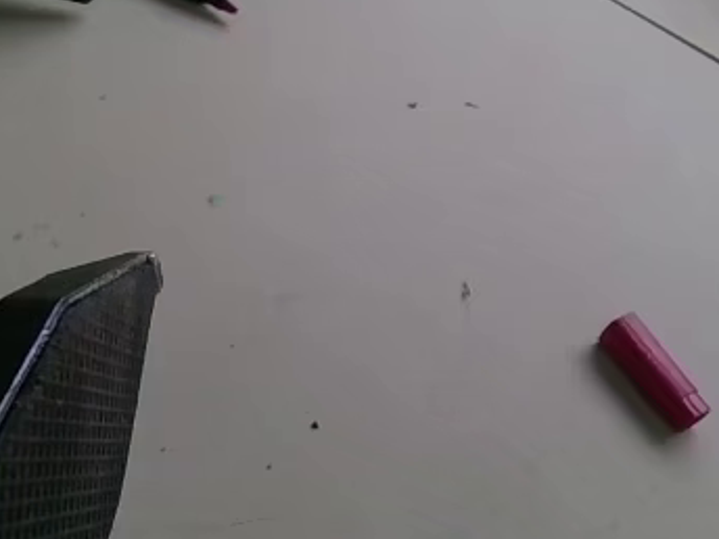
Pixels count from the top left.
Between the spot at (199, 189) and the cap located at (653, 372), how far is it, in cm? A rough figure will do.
13 cm
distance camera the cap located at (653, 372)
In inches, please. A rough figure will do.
8 in
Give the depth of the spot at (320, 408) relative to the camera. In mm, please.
199 mm
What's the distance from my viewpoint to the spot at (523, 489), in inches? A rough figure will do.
8 in
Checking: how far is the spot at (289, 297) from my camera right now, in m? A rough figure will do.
0.22 m
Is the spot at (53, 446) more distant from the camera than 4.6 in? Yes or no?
no
